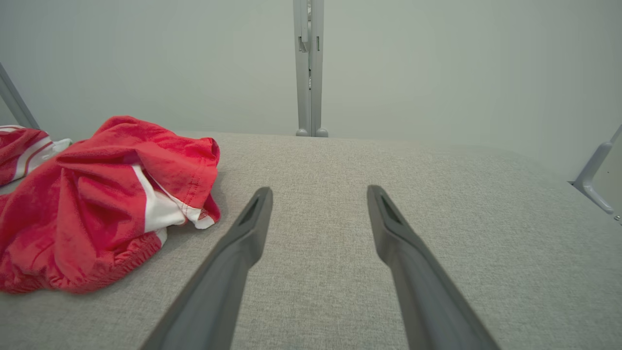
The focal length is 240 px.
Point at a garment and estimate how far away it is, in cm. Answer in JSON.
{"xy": [89, 210], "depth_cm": 19.5}
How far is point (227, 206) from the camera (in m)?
0.27
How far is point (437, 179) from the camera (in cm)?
31.0
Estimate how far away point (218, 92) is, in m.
0.68
